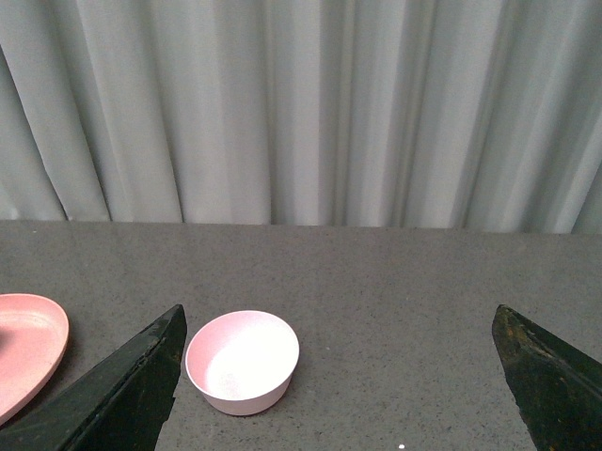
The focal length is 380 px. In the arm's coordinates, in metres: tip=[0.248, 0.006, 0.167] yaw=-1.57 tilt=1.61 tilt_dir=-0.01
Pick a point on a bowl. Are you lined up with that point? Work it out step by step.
Bowl: pixel (243, 361)
Spot straight below the gripper: below the picture
Error right in the picture ≈ -0.083 m
Error up in the picture ≈ 0.245 m
Picture right, in the arm's axes = (cos(yaw), sin(yaw)) = (cos(-1.57), sin(-1.57)) = (0.001, -1.000)
Picture up, in the arm's axes = (-sin(yaw), cos(yaw)) = (1.000, 0.001)
Move = error right · picture right + error up · picture up = -0.083 · (0.001, -1.000) + 0.245 · (1.000, 0.001) = (0.245, 0.083) m
New position = tip + move = (0.248, 0.006) + (0.245, 0.083) = (0.493, 0.089) m
Length of the move = √(0.245² + 0.083²) = 0.259 m
Lined up (within 0.02 m)? 0.259 ≥ 0.02, so no
